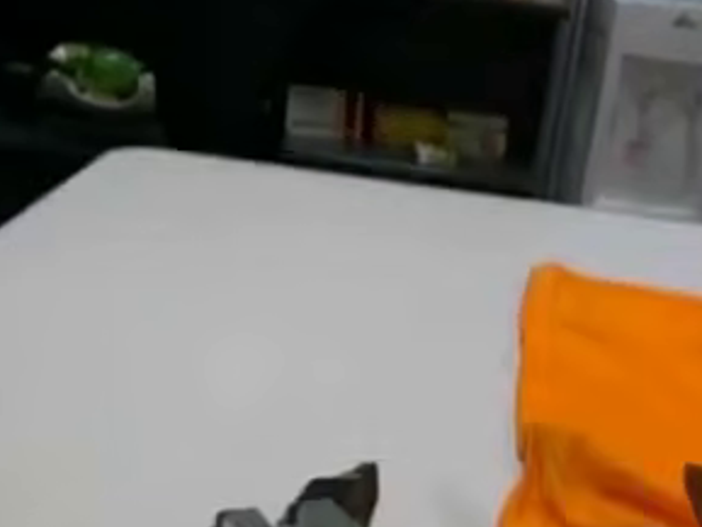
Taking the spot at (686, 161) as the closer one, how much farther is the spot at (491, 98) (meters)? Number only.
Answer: 0.27
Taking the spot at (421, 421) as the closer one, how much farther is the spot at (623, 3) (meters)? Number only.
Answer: 1.14
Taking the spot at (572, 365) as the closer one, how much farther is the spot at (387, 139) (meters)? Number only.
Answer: 1.51
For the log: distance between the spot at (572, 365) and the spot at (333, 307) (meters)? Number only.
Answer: 0.13
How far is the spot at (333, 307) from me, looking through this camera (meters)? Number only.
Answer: 0.43
